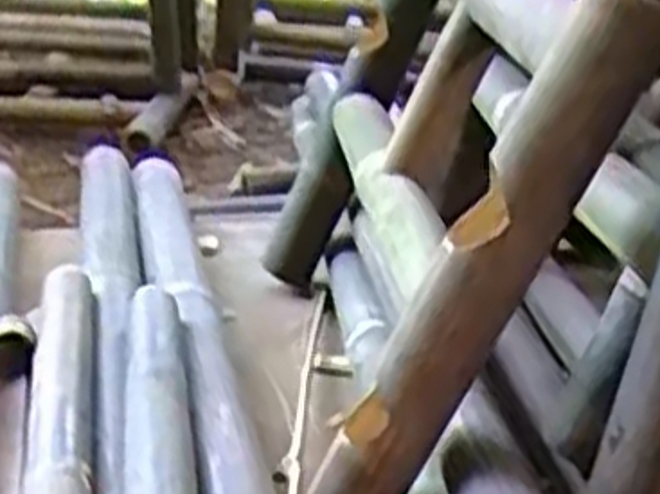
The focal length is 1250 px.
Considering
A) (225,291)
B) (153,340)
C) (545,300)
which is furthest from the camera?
(225,291)

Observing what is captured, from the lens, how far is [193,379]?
1.097 m

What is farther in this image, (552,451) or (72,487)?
(552,451)

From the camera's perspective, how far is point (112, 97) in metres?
2.661

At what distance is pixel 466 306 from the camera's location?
87.9 centimetres

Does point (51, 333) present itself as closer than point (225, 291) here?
Yes

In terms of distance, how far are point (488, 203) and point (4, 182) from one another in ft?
3.025

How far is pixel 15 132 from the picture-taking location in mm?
2544

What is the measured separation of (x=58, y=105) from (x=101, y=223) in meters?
1.185

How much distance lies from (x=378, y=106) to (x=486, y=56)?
289mm

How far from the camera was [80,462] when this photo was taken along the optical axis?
3.138ft

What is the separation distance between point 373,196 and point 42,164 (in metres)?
1.452

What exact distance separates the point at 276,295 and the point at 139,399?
1.609 feet

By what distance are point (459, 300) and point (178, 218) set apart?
84.0 centimetres

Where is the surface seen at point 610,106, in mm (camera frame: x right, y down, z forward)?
(184, -92, 834)

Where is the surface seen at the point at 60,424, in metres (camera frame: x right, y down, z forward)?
(-0.224, 0.148, 1.027)

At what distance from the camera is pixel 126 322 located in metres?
1.226

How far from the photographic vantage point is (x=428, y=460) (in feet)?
3.210

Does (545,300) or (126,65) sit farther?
(126,65)

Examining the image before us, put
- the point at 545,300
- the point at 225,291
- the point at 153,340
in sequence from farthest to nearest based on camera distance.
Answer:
the point at 225,291, the point at 545,300, the point at 153,340

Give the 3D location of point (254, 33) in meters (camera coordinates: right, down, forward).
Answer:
(-0.176, -0.497, 2.939)

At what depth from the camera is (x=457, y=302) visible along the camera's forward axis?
2.900 feet

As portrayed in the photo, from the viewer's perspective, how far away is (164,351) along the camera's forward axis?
1135 millimetres
